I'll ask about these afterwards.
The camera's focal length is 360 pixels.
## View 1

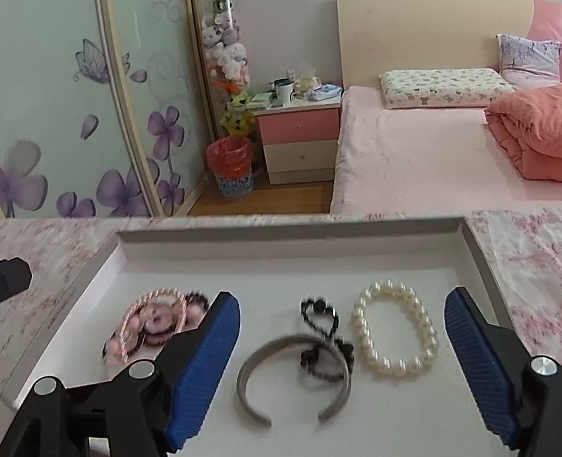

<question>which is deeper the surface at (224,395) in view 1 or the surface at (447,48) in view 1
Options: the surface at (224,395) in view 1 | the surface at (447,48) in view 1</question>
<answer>the surface at (447,48) in view 1</answer>
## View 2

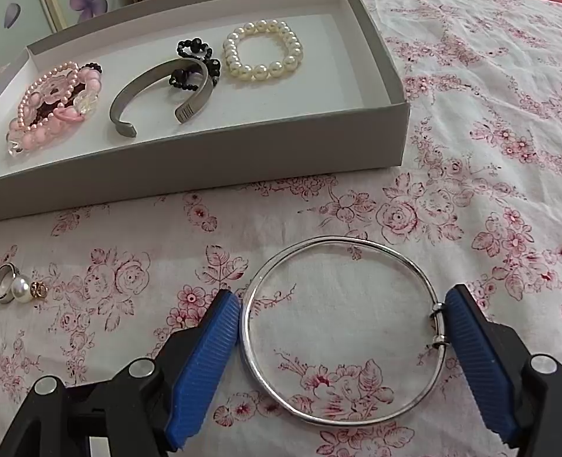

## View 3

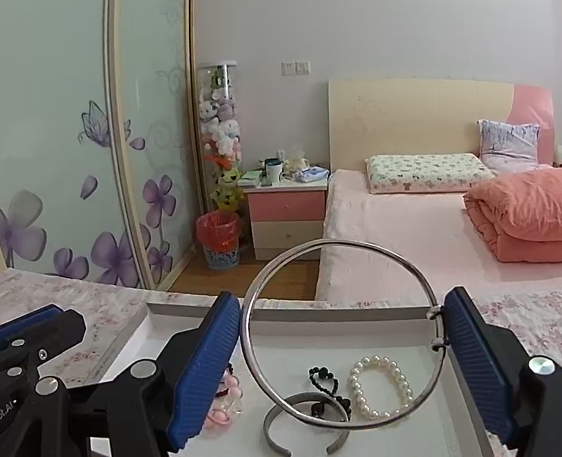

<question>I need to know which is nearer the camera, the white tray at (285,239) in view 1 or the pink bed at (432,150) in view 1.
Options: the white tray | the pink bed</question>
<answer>the white tray</answer>
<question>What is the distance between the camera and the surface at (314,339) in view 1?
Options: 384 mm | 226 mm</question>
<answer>226 mm</answer>
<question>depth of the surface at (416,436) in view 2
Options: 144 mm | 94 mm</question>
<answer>94 mm</answer>
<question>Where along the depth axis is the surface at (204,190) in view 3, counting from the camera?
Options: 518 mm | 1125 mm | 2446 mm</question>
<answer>2446 mm</answer>
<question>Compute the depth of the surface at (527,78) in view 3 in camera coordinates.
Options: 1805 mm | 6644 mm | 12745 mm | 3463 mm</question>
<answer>1805 mm</answer>
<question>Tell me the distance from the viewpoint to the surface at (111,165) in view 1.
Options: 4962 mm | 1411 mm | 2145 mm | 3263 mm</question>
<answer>1411 mm</answer>
